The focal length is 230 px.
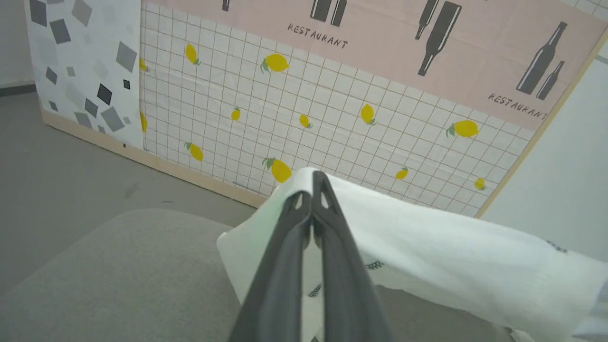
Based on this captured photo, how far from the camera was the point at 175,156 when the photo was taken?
94.8 centimetres

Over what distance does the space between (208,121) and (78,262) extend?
0.646m

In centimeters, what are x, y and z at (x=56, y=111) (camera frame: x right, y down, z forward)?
(-109.7, -22.4, 99.8)

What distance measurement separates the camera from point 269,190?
3.000 ft

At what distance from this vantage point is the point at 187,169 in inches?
37.97

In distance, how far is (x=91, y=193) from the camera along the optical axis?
821 millimetres

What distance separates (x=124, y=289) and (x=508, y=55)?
0.919 metres

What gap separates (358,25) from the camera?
0.634 m

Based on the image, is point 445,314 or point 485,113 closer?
point 445,314

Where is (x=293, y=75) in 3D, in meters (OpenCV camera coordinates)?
(-0.026, -0.268, 0.721)

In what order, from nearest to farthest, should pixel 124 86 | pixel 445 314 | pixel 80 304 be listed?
pixel 80 304, pixel 445 314, pixel 124 86

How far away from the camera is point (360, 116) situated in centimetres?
73.0

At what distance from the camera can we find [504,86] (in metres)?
0.619

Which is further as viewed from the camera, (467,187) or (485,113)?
(467,187)

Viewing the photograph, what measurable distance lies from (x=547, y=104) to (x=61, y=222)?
58.01 inches

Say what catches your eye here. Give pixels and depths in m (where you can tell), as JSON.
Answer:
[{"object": "lemon-printed panel", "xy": [333, 119], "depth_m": 0.751}, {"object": "grey bench", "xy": [118, 265], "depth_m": 0.276}, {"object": "white garment", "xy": [451, 256]}]

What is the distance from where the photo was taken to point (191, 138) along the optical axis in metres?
0.897

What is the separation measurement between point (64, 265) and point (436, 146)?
0.847m
